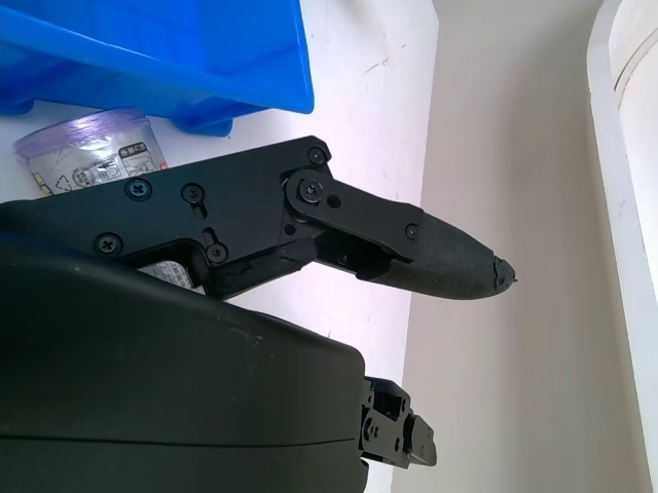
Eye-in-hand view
Q1. how far between the spot at column 77, row 177 and the spot at column 154, row 93
[a] 3.4 centimetres
[b] 5.5 centimetres
A1. [b] 5.5 centimetres

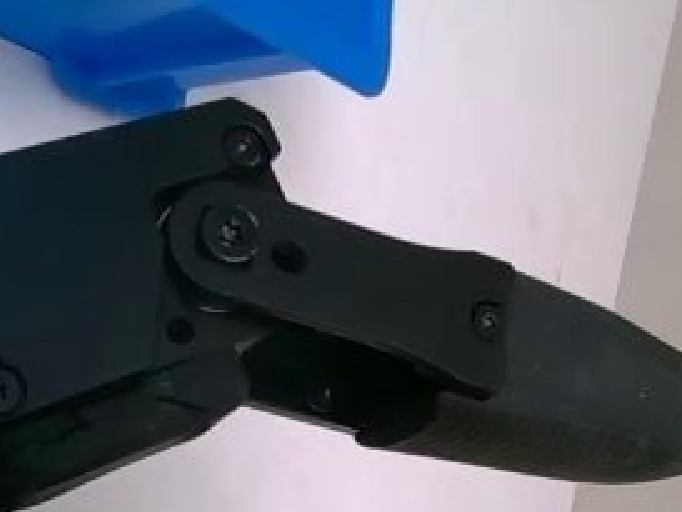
Q2. how far between the spot at column 488, row 211 and the spot at column 88, row 61
[a] 23.5 centimetres
[b] 11.1 centimetres
A2. [a] 23.5 centimetres

